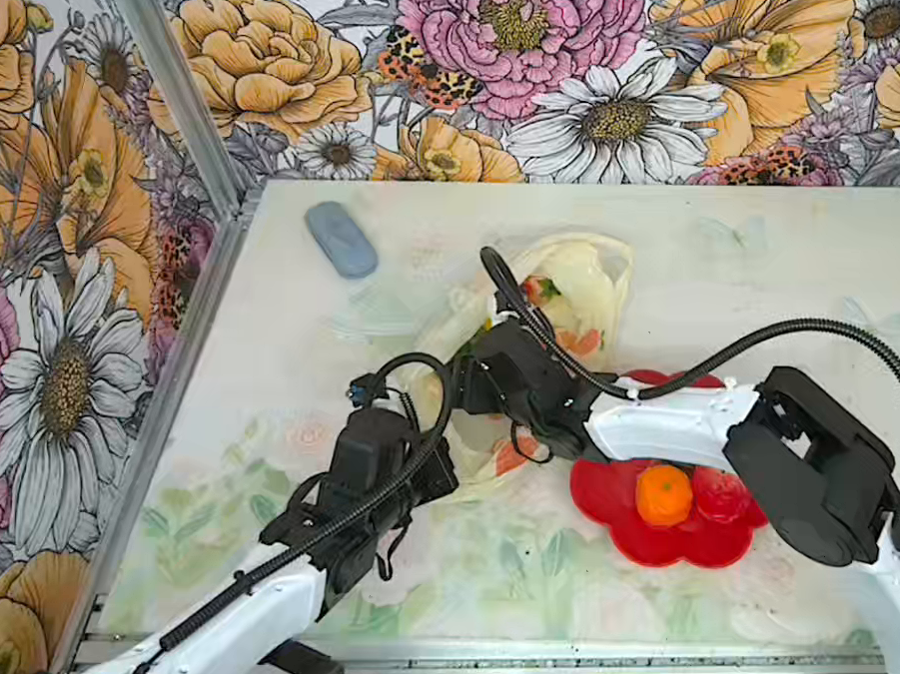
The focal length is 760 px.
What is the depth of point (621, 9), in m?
1.03
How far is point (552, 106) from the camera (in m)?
1.15
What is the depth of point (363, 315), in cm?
109.7
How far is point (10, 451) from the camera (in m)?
0.78
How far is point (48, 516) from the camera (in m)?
0.84
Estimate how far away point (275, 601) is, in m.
0.55
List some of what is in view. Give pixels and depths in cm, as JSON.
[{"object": "fake orange", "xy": [664, 495], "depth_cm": 86.6}, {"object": "blue-grey eraser block", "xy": [331, 225], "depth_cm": 115.6}]
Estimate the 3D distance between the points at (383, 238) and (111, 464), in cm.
46.9
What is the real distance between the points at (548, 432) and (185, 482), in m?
0.50
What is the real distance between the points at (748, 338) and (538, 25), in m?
0.62
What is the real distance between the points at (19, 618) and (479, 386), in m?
0.53
